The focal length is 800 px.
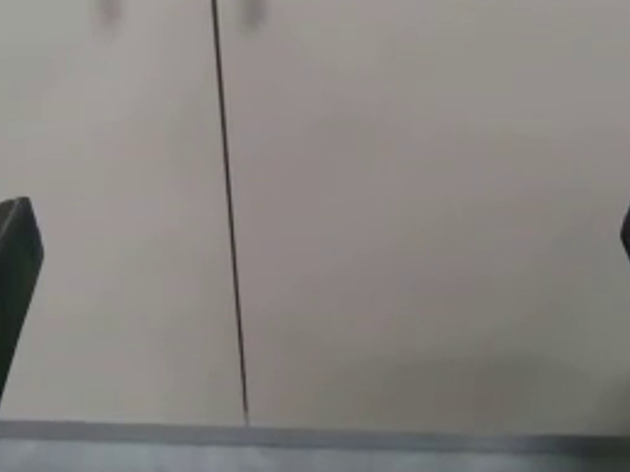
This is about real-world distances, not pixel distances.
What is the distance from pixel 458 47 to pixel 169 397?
1.325 feet

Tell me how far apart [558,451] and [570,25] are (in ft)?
1.808

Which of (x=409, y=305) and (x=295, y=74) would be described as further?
(x=409, y=305)

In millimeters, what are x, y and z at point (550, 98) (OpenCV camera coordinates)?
(138, -81, 478)

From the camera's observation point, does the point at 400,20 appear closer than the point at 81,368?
Yes

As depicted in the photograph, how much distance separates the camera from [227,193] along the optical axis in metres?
0.530

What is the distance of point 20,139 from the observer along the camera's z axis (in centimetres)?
49.9

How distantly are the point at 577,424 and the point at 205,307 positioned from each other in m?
0.355

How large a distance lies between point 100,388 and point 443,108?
39.5 centimetres

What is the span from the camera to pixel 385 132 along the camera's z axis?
49.5cm

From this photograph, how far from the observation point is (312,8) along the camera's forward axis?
437 millimetres

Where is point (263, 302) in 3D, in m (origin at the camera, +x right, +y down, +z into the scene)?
(-0.040, 0.051, 0.605)

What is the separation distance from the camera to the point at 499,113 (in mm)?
485

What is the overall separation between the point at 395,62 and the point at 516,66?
0.228ft

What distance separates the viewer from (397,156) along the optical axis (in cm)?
50.8

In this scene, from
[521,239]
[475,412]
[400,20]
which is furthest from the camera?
[475,412]

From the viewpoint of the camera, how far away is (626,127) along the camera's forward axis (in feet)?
1.617

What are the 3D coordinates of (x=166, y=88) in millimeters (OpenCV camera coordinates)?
(-89, -88, 473)

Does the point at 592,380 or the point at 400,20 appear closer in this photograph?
the point at 400,20

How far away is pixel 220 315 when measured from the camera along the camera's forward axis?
0.617 m

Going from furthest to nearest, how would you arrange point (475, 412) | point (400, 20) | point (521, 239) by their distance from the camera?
point (475, 412) > point (521, 239) > point (400, 20)

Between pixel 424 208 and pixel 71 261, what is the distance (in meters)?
0.257

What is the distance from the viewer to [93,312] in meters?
0.615
